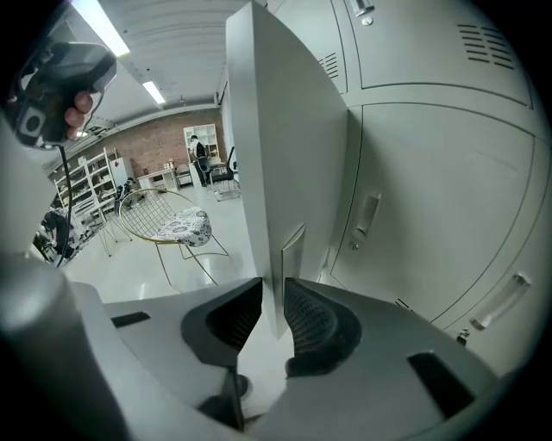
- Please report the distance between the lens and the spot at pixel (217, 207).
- About 222.7 cm
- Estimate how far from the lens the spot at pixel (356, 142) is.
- About 19.6 cm
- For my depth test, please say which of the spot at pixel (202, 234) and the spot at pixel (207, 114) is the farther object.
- The spot at pixel (207, 114)
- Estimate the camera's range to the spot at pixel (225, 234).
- About 148.0 cm
